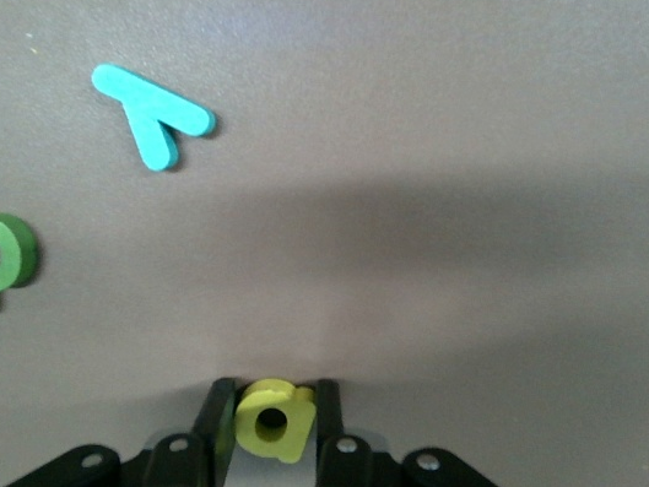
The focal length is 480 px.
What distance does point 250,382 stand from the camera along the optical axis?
15.7cm

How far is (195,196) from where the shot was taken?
0.144 meters

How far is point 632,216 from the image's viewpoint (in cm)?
14.7

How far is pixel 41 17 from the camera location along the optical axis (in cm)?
13.3

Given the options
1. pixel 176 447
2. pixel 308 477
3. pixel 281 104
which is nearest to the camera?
pixel 176 447

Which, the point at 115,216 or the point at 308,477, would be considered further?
the point at 308,477

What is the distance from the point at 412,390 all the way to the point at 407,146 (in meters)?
0.079

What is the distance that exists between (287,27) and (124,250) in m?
0.084

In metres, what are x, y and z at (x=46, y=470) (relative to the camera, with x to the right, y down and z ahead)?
(-0.064, 0.052, 0.106)

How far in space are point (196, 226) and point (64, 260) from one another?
45 mm

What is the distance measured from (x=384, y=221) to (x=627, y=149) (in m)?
0.075

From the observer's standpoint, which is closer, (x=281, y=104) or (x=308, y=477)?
(x=281, y=104)

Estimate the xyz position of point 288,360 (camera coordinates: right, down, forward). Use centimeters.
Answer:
(-1.2, 3.8, 15.5)

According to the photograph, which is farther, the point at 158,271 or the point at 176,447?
the point at 158,271

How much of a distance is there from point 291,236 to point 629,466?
14.0 centimetres

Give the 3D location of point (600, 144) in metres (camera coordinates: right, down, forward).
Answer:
(0.082, -0.030, 0.142)

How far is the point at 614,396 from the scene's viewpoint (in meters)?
0.159

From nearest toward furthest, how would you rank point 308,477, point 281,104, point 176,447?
point 176,447, point 281,104, point 308,477

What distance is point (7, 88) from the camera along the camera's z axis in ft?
0.449

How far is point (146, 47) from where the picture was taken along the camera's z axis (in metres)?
0.135

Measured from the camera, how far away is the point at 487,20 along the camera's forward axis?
13.5 cm

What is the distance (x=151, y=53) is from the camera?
135 millimetres

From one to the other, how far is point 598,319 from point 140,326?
0.147m
